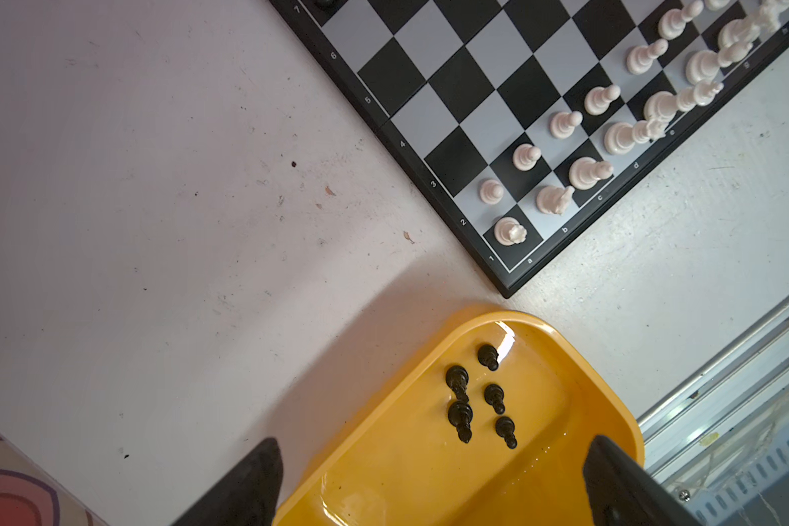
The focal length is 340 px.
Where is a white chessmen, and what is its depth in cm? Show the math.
Position in the image: (641, 56)
Edges: (629, 70), (660, 38)
Size in the image = √((660 − 629)² + (70 − 38)²) = 45 px
Physical size ≈ 2.8 cm
Depth = focal length × physical size / size in the image = 340 × 2.8 / 45 = 21.2 cm
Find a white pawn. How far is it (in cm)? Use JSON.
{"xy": [674, 21], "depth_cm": 21.4}
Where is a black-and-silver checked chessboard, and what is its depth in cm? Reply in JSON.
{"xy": [456, 56], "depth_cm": 21.7}
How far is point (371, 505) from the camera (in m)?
0.281
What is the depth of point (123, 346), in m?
0.250
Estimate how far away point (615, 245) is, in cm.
26.1
